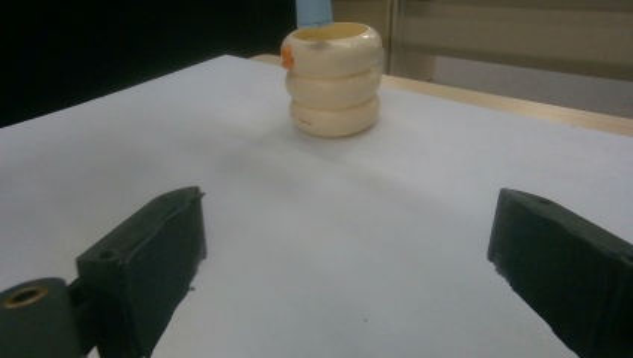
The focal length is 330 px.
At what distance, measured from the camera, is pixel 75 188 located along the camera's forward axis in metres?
0.311

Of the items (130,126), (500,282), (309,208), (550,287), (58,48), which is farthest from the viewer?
(58,48)

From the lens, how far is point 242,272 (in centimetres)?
21.5

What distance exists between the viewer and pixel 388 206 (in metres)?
0.256

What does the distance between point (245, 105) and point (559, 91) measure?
2122 millimetres

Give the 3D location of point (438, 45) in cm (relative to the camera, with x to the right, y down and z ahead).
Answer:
(60.0, -65.7, 157.3)

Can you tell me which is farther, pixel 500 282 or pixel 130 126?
pixel 130 126

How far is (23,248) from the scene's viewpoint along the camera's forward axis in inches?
9.81

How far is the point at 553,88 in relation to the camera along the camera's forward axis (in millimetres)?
1881

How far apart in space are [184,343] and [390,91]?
37.6 cm

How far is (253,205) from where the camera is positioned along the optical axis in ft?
0.890

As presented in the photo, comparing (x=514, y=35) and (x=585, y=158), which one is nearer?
(x=585, y=158)

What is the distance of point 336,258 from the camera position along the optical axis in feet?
0.717

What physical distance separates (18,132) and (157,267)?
1.697ft

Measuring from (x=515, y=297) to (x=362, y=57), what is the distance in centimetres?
22.9

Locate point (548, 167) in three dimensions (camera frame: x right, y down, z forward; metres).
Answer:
(0.203, -0.011, 0.280)

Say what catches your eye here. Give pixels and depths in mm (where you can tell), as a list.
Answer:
- blue handle (314,11)
- cup (333,78): 308 mm

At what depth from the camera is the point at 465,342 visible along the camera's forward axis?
168 millimetres
